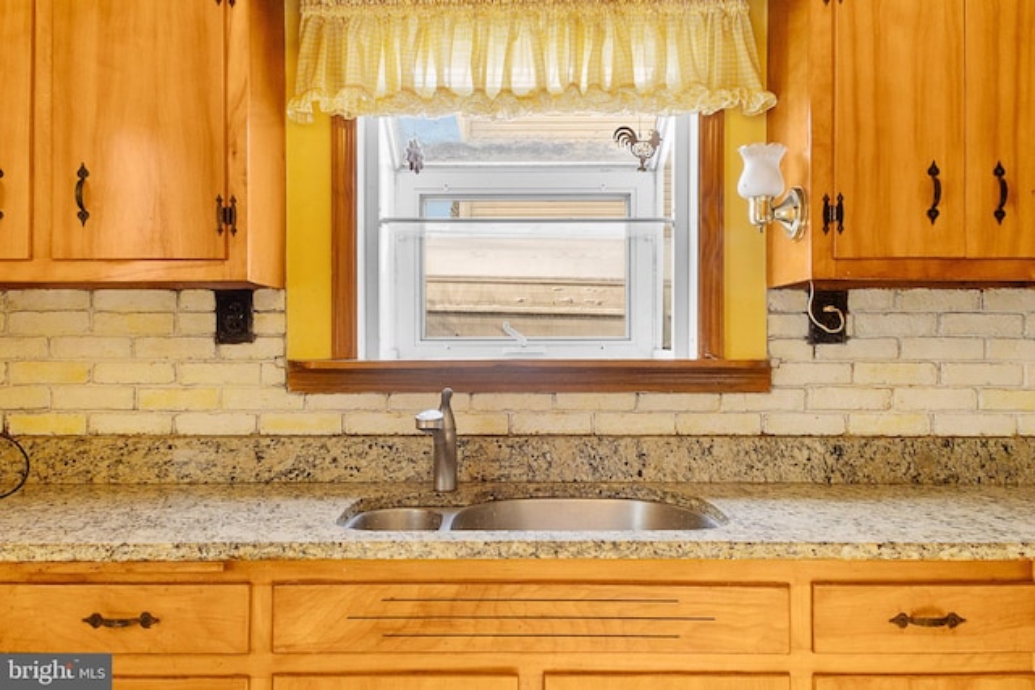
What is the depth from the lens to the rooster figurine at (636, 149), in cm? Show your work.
Edges: (612, 138), (661, 138)
Actual span parallel to the image plane ≈ 14.1 cm
Span in pixels = 661 - 612 = 49 px
Focal length ≈ 730 px
Depth = focal length × actual span / span in pixels = 730 × 14.1 / 49 = 210.1 cm
